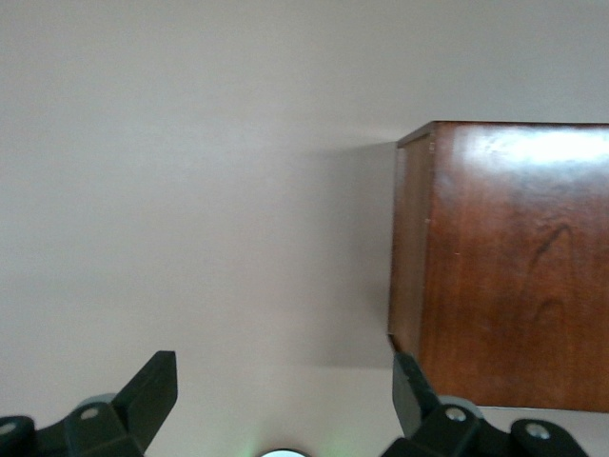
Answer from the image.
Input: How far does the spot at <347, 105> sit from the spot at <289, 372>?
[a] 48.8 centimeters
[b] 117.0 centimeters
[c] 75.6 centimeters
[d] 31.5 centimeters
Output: a
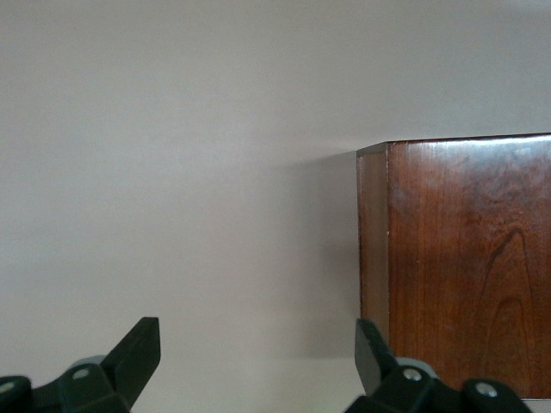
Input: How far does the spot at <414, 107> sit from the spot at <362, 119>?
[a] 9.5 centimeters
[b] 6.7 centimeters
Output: a
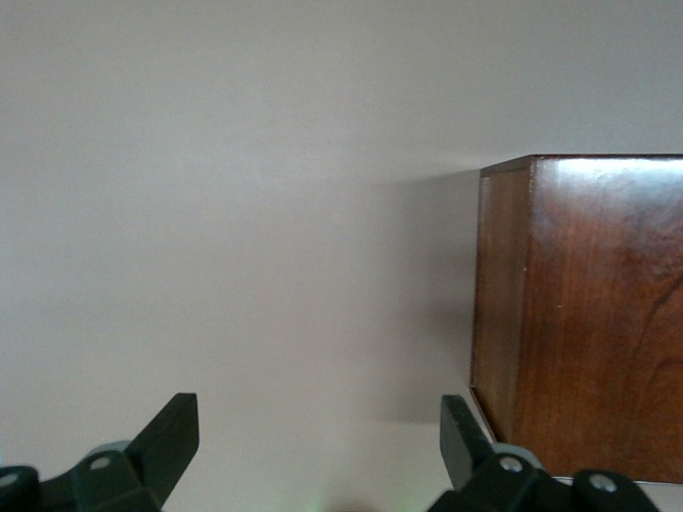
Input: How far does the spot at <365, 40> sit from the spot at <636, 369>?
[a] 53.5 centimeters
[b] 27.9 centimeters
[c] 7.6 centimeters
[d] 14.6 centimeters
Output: a
